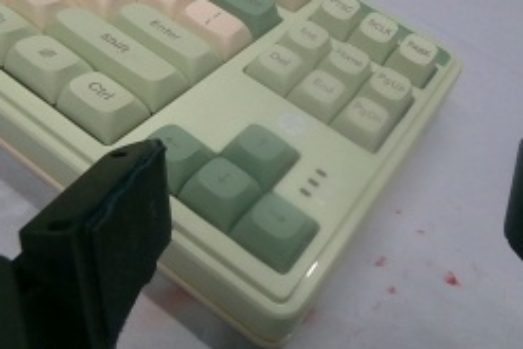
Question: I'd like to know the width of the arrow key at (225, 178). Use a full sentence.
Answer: The breadth of the arrow key at (225, 178) is about 1.7 cm.

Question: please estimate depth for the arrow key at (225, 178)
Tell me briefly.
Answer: The arrow key at (225, 178) sits 13.2 cm from the camera.

